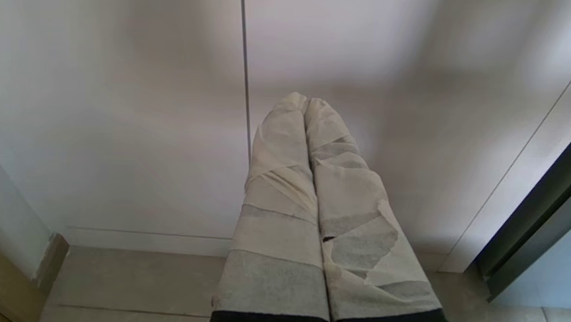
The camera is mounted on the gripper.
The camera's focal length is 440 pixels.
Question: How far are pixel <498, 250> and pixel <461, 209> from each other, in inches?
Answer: 8.1

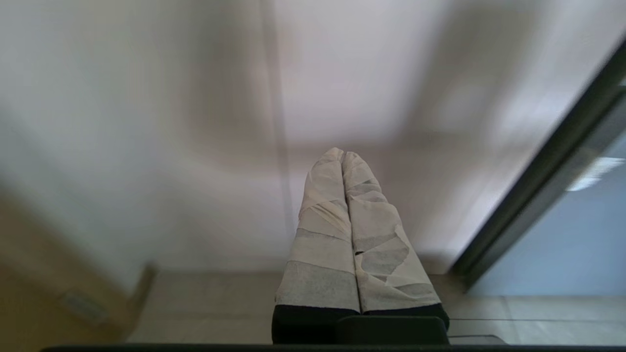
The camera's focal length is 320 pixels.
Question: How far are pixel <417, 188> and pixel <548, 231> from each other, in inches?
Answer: 12.7

